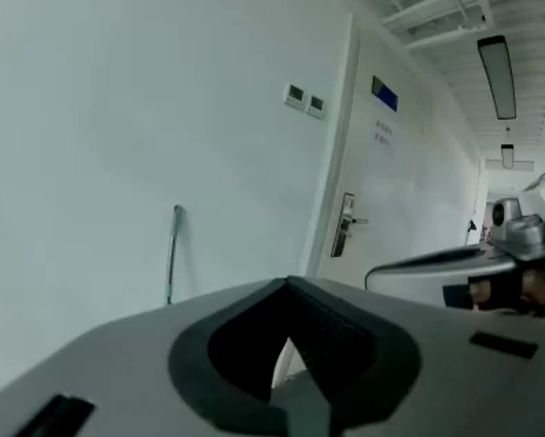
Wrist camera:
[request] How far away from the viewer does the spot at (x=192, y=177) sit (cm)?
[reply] Looks like 66.0 cm.
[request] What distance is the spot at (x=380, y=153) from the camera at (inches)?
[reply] 42.9 in from the camera.
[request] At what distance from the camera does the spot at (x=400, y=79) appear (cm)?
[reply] Close to 105.9 cm.
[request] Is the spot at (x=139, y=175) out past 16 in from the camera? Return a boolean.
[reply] true
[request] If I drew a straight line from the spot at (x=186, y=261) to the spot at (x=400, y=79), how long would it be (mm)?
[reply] I'd say 1647 mm.
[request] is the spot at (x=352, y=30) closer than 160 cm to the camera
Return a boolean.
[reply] true
